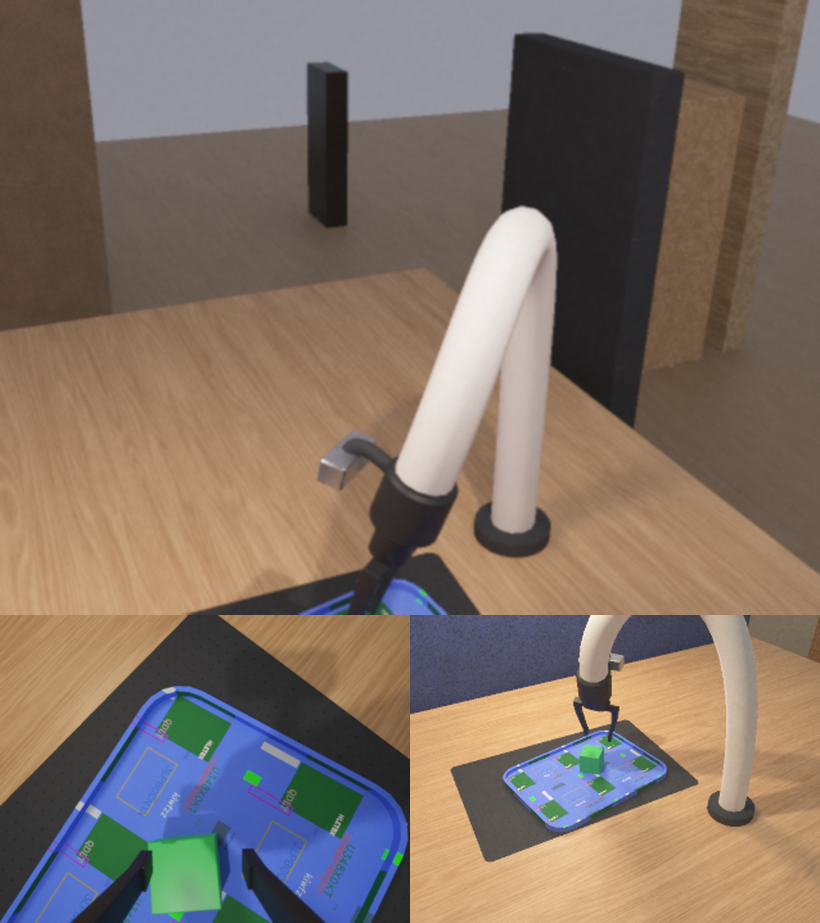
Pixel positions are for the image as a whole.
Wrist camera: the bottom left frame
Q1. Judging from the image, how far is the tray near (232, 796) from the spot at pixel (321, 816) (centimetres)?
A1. Between the tray near (232, 796) and the spot at pixel (321, 816), the distance is 7.2 centimetres.

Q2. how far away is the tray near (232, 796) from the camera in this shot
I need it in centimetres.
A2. From the lens, the tray near (232, 796) is about 22.6 centimetres away.

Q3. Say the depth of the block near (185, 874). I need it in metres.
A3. The block near (185, 874) lies at roughly 0.175 metres from the camera.

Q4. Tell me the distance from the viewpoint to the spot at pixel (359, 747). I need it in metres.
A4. Seen from the camera, the spot at pixel (359, 747) lies at a depth of 0.230 metres.

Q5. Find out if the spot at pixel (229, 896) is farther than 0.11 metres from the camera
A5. yep

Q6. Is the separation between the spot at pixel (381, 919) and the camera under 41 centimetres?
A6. yep

